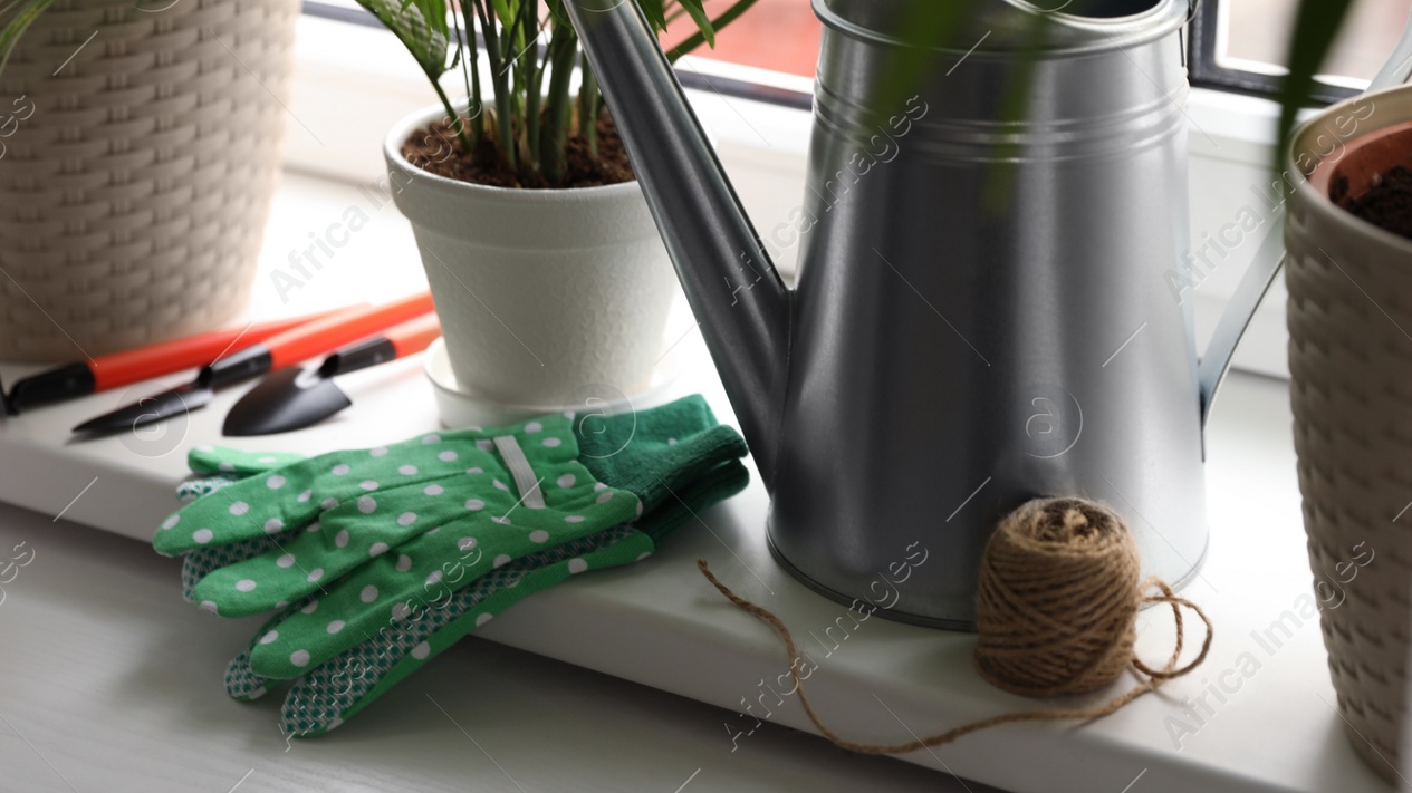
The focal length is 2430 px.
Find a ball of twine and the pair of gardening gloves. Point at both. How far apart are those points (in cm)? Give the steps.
Ball of twine: at (1041, 619), depth ≈ 86.2 cm
Pair of gardening gloves: at (425, 540), depth ≈ 95.2 cm
Gap in the image plane ≈ 23.4 cm
Depth gap = 95.2 - 86.2 = 9.0 cm
Distance = √(gap in the image plane² + depth gap²) = √(23.4² + 9.0²) = 25.1 cm
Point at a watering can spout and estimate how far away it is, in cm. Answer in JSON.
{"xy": [675, 176], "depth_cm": 90.4}
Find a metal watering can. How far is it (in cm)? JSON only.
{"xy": [949, 272], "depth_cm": 86.7}
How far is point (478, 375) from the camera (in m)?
1.051
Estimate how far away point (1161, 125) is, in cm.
88.3
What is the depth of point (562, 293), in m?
1.015
